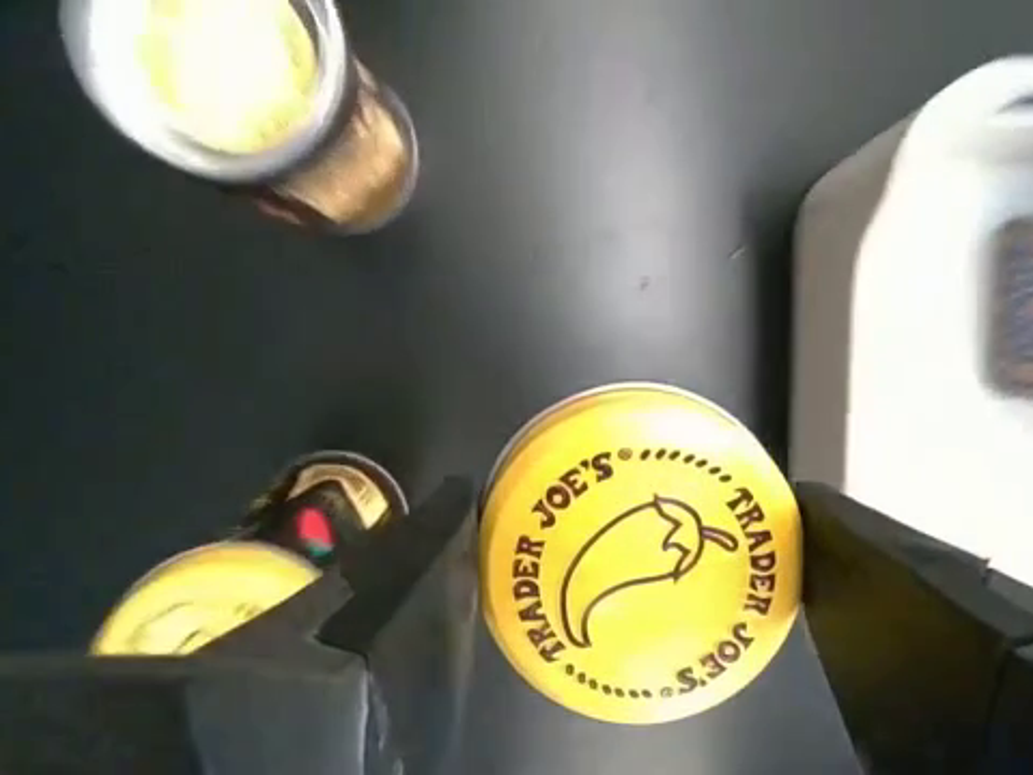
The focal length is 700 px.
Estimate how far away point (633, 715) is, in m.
0.104
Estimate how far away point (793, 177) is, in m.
0.252
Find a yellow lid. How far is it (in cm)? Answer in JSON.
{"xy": [642, 539], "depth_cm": 10.0}
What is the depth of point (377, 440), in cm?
24.9
